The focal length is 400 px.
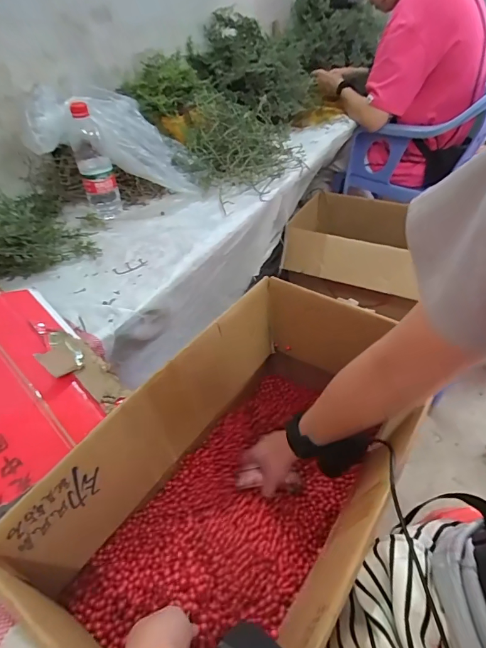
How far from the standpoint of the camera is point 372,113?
1126 millimetres

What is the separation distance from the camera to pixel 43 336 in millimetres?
522

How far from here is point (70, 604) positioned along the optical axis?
40.0cm

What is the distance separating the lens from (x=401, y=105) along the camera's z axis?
1.140 metres

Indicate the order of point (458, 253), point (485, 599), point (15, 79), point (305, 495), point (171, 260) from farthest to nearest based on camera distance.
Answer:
point (15, 79) > point (171, 260) > point (305, 495) > point (485, 599) > point (458, 253)

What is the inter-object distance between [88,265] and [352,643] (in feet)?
2.170

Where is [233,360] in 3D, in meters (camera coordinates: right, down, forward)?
(-0.012, 0.049, 0.544)

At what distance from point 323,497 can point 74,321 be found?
0.446m

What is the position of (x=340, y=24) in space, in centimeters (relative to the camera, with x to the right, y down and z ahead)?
(35.8, -110.6, 146.3)

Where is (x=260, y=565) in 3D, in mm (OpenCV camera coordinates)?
(20, 277, 456)

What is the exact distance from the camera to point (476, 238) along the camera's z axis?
0.233m

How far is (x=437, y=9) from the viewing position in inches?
40.94

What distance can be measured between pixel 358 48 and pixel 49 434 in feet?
5.505

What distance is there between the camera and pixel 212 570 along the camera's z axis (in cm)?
44.4

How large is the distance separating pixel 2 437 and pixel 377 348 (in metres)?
0.399

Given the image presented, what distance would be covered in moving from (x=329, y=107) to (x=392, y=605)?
128.0 centimetres

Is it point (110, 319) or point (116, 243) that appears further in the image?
point (116, 243)

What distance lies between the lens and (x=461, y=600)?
0.952ft

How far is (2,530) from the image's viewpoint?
1.085 ft

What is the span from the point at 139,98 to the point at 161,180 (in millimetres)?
253

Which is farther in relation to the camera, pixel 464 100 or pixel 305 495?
pixel 464 100

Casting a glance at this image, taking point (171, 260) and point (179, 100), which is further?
point (179, 100)

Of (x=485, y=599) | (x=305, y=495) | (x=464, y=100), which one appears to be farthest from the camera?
(x=464, y=100)
